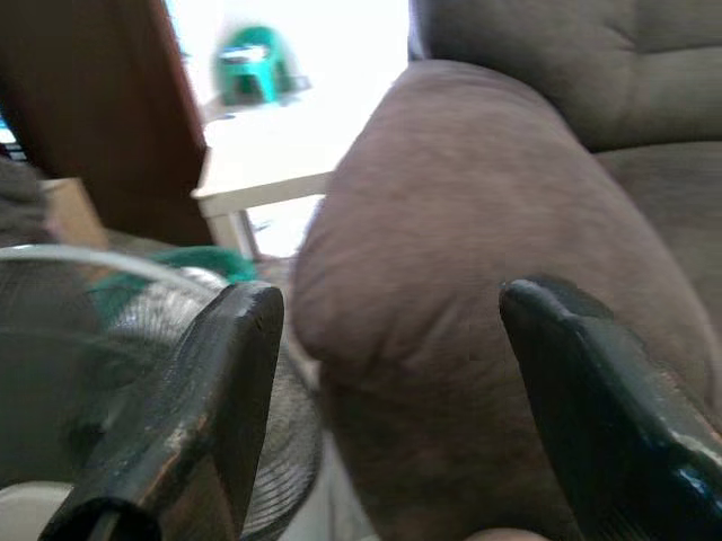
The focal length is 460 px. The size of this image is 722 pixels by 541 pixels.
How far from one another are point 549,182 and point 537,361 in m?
0.25

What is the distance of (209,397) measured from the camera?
0.06 meters

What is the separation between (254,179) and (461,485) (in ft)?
2.38

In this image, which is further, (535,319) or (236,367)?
(535,319)

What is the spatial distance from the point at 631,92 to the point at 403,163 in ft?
1.62

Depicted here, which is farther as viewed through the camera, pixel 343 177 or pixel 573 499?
pixel 343 177

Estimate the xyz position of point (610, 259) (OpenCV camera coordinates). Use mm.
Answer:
(137, -4, 254)

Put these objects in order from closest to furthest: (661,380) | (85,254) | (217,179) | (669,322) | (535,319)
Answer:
(661,380) < (535,319) < (669,322) < (85,254) < (217,179)

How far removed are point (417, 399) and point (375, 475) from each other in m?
0.15

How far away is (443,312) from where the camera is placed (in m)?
0.23

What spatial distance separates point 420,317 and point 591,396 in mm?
169

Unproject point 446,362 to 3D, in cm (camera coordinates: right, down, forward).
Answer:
(4.2, 4.9, 23.7)

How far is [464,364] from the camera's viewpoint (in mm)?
236

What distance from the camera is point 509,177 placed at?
0.30 metres

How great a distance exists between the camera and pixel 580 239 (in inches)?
10.14

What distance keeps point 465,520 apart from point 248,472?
37.0 cm

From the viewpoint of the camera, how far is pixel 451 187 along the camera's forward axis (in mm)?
284

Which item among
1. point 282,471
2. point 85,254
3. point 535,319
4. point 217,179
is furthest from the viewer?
point 217,179

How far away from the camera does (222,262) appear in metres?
0.88

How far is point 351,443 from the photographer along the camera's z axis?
1.184ft

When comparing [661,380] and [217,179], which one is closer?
[661,380]

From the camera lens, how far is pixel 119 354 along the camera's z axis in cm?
34.8

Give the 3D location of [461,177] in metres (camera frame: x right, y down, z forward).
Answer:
(0.063, -0.058, 0.294)
